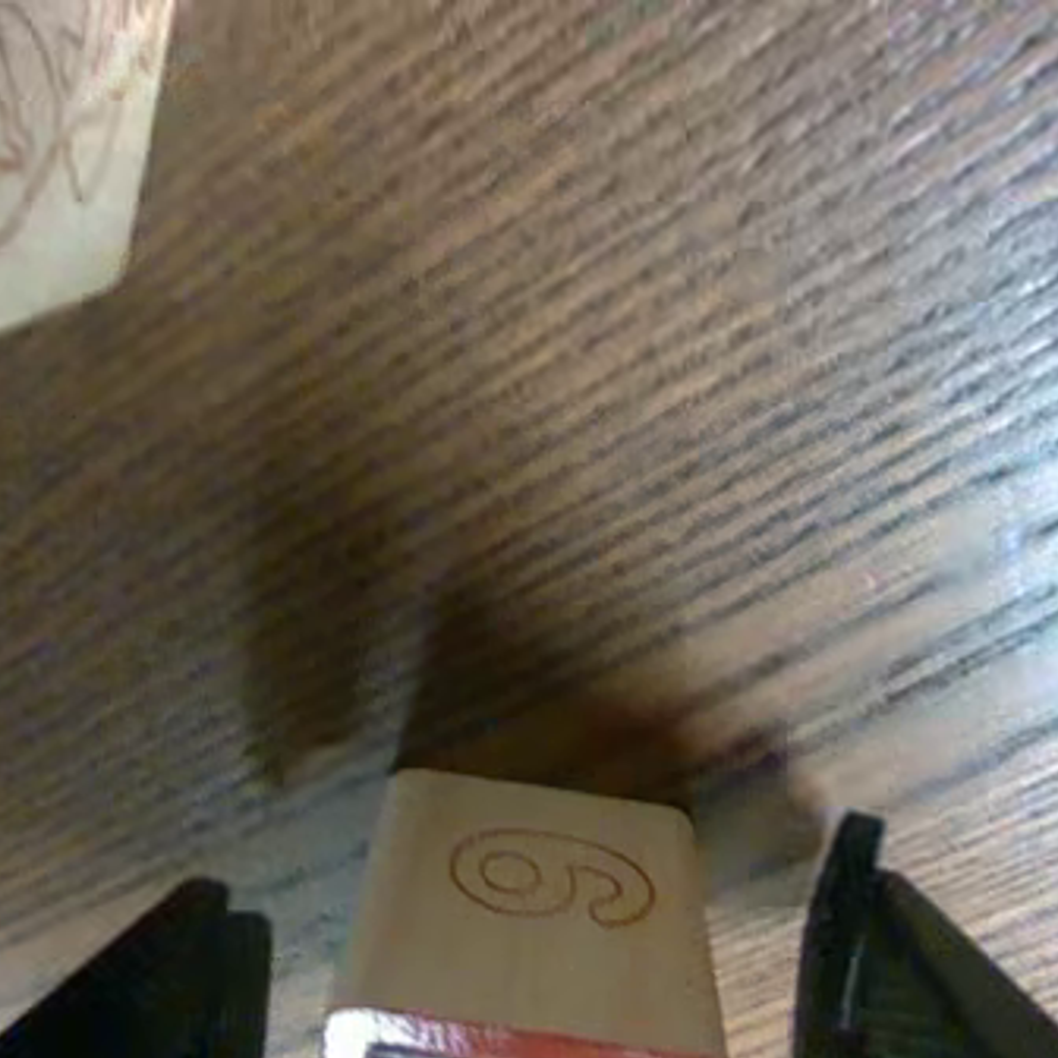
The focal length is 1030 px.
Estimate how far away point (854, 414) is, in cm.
8.4
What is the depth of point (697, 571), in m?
0.091
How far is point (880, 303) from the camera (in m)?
0.080
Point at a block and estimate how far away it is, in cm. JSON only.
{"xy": [524, 1021], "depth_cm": 7.3}
